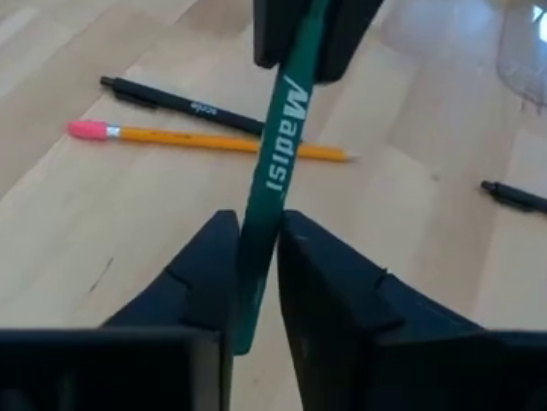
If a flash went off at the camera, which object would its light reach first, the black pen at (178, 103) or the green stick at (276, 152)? the green stick
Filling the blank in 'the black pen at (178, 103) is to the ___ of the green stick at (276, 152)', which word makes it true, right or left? left
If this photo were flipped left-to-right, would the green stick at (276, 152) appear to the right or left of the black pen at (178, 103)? left
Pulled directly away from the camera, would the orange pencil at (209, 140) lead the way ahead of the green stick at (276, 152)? yes
